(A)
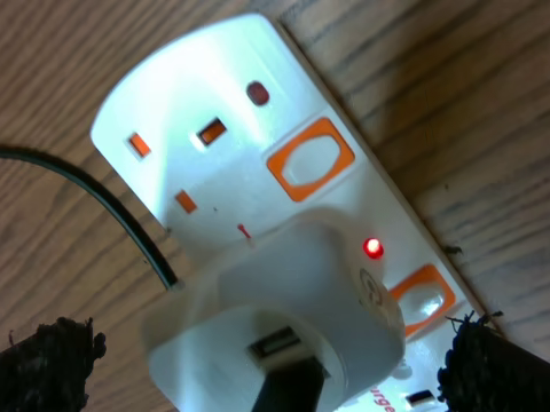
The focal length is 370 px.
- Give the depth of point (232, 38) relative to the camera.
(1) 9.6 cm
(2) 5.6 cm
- 1
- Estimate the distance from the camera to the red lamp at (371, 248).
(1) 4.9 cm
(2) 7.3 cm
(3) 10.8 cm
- 3
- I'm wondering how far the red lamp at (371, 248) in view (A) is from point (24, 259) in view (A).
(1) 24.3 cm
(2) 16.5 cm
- 2
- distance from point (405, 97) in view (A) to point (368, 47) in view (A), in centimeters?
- 1.9 cm
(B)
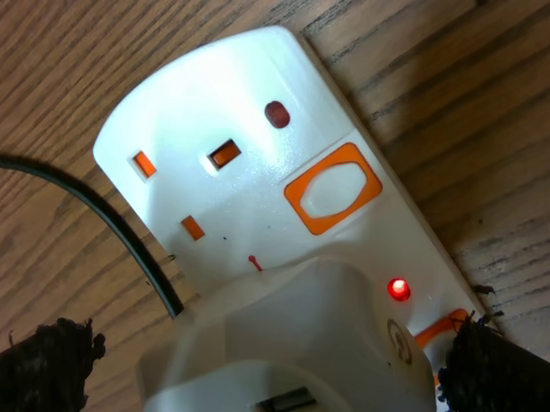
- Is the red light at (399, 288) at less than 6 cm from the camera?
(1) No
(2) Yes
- 1
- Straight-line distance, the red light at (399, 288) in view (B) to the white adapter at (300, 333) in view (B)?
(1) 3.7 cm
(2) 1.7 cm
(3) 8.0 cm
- 1
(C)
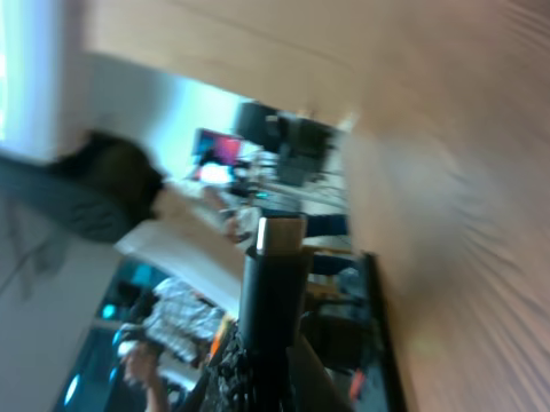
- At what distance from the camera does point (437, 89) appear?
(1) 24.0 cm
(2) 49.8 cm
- 2
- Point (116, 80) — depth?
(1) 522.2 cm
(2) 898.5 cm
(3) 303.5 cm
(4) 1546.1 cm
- 3
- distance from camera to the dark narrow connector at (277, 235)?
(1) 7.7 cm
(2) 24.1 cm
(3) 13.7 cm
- 1
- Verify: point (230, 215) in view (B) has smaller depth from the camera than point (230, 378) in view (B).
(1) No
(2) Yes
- 1
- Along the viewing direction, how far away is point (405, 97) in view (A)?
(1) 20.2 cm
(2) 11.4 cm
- 2
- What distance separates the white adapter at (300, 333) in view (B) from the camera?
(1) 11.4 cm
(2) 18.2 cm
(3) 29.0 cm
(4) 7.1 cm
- 4
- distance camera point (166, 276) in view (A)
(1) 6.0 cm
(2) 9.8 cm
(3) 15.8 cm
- 3
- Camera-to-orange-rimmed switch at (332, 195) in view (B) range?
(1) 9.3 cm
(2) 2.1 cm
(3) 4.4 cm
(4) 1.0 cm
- 1
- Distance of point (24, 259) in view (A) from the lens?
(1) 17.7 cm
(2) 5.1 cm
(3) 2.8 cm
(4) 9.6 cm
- 1
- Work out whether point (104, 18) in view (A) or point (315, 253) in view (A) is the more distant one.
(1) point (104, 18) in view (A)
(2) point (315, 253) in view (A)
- 1
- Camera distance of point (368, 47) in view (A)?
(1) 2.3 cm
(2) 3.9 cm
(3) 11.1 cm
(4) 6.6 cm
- 3
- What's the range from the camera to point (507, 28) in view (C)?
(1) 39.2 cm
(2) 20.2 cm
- 1
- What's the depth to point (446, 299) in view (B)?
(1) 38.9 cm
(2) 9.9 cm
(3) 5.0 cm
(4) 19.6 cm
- 2
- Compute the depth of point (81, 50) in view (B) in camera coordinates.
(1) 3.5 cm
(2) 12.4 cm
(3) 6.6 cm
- 2
